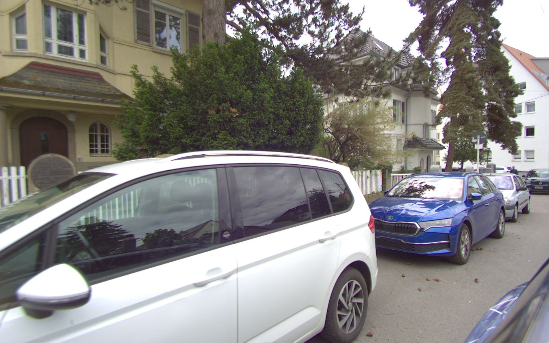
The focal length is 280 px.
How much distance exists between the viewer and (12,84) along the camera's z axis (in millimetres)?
7249

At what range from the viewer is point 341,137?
1055cm

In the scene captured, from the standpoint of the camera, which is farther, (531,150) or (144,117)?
(531,150)

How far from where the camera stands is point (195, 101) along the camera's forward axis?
5797 mm

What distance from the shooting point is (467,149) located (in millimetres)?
26034

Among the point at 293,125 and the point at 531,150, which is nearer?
the point at 293,125

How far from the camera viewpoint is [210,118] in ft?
18.1

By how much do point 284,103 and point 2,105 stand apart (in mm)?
7030

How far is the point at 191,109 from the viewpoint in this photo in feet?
19.0

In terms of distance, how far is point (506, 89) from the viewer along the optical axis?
21.1 metres

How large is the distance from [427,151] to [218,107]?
24796 mm

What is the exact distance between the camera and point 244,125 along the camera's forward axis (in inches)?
243

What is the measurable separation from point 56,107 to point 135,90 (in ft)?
11.4

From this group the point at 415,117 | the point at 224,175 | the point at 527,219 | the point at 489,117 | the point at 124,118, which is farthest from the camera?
the point at 415,117

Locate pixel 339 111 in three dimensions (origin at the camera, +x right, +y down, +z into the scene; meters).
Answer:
(2.38, -1.88, 9.85)

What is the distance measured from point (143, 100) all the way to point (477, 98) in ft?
81.3

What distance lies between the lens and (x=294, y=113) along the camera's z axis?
6747 millimetres

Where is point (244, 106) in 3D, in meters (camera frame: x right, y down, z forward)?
(-0.56, -1.30, 6.19)

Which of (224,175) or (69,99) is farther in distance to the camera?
(69,99)

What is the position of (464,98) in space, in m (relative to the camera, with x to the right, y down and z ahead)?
(13.34, -4.61, 19.56)

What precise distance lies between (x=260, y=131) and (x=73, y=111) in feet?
20.4

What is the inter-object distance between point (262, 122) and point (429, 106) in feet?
80.6

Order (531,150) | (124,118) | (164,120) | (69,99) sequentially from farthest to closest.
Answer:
(531,150)
(69,99)
(124,118)
(164,120)
